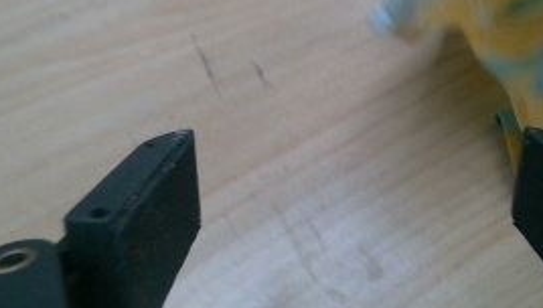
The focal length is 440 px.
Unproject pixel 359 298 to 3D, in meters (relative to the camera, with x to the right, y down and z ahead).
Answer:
(0.031, 0.051, 0.156)

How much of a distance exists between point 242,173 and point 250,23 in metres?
0.081

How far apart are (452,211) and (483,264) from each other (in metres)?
0.021

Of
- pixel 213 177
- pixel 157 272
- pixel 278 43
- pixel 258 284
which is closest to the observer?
pixel 157 272

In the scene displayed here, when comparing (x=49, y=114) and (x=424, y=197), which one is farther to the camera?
(x=49, y=114)

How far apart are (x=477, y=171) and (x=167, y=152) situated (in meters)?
0.130

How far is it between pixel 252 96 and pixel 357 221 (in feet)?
0.242

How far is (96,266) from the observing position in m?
0.070

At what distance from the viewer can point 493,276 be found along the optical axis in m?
0.151

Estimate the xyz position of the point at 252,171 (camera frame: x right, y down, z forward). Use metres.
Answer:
(-0.008, 0.007, 0.183)

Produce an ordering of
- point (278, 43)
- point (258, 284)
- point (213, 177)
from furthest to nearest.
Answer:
point (278, 43) > point (213, 177) > point (258, 284)

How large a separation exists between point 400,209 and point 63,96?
6.43 inches

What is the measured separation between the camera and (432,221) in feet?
0.533

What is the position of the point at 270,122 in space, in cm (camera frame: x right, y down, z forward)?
(0.0, -1.4, 19.2)

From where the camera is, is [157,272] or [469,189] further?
[469,189]

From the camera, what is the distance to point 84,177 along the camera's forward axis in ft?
0.639

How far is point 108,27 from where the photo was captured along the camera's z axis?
230 mm

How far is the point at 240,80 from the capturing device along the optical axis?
0.204 meters

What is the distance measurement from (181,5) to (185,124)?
0.241 feet

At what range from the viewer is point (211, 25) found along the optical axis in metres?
0.221

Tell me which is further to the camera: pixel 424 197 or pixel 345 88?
pixel 345 88

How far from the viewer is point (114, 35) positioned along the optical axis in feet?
0.746

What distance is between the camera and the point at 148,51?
21.9 centimetres
